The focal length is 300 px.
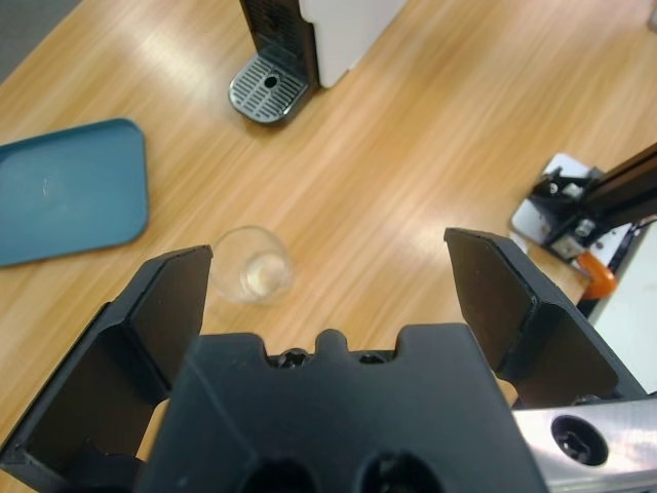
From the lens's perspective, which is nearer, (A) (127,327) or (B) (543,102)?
(A) (127,327)

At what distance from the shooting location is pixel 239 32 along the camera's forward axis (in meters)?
0.412

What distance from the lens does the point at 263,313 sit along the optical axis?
1.132 ft

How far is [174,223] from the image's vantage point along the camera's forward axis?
370mm

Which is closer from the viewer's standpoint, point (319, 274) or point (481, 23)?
point (319, 274)

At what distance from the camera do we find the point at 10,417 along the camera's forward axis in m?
0.339

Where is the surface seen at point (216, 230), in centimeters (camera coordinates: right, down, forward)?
(-14.3, -4.3, 36.5)

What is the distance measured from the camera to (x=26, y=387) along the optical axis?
34.4cm

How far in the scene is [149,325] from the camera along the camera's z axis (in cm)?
8.0

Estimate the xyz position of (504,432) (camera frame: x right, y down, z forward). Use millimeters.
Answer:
(24, 23, 42)

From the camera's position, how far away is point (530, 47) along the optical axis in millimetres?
388

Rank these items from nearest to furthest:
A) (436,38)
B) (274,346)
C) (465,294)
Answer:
(465,294) < (274,346) < (436,38)

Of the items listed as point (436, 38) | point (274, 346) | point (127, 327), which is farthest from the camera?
point (436, 38)

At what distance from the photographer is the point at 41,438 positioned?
5.3 cm

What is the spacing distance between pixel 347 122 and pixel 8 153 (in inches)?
18.04

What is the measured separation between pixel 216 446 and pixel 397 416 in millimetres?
26

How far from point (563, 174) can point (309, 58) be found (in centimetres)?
31.3

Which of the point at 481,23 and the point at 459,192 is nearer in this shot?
the point at 459,192

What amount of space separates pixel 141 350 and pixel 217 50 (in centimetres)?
46.8

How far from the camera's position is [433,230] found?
352 millimetres

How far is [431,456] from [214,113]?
45.0cm

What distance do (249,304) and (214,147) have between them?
20.5 cm

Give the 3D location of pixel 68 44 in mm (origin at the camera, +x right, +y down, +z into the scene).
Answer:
(-388, -323, 425)
